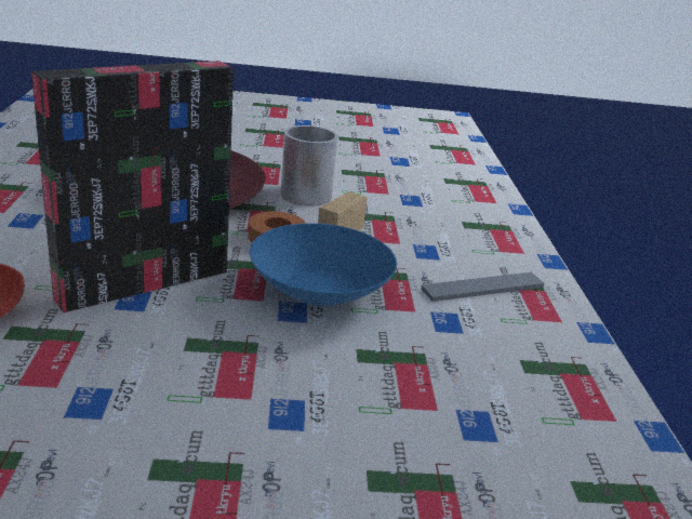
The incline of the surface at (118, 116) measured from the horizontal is 90°.
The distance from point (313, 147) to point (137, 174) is 30.0 cm.
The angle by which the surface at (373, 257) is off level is 46°.
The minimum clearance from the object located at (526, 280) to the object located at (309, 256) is 4.7 cm.
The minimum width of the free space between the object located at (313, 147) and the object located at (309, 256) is 13.8 cm.
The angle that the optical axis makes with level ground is 28°.
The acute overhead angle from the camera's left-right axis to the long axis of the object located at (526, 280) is 22°.
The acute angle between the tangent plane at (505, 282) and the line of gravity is 88°.
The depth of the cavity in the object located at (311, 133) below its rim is 8.4 cm.
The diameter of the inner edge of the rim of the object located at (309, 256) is 14.8 cm.
